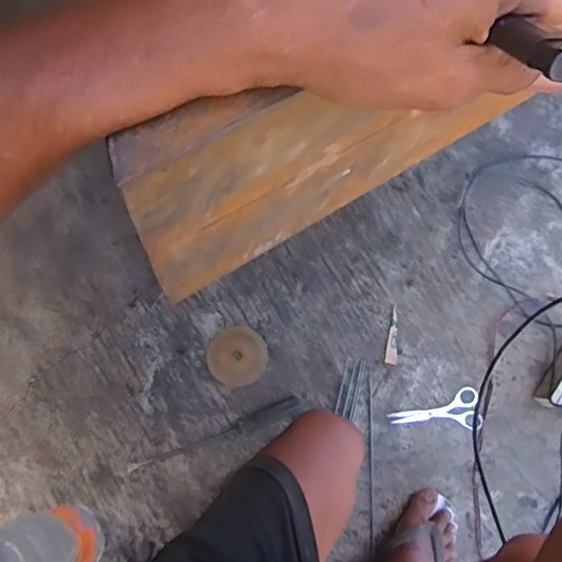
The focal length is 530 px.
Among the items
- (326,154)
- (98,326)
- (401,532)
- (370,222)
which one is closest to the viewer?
(326,154)

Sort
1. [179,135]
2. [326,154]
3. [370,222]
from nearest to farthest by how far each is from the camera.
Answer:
[179,135]
[326,154]
[370,222]

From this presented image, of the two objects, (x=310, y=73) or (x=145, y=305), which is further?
(x=145, y=305)

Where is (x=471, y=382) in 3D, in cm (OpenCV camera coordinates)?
(32.4, 17.3, 90.8)

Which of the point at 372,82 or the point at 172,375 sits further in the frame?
the point at 172,375

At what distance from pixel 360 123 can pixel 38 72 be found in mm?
158

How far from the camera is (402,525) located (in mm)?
808

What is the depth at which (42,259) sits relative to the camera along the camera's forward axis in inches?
36.00

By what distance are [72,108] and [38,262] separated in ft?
2.621

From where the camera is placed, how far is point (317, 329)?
2.996 feet

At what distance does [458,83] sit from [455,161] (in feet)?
2.856

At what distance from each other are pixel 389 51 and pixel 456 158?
893 mm

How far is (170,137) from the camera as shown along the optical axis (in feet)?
0.680

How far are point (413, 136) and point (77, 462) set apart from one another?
0.728m

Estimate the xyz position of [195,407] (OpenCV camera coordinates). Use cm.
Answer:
(-13.8, 20.5, 86.3)

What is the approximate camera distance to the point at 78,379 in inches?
33.80

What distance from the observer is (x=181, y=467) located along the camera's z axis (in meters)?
0.838

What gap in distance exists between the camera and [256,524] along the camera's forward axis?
60.7 cm

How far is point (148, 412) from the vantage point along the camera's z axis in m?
0.854

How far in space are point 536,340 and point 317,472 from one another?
0.494m

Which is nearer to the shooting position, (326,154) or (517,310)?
(326,154)

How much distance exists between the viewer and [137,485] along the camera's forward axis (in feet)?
2.711

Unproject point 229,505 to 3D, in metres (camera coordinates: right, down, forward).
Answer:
(-0.062, 0.267, 0.634)
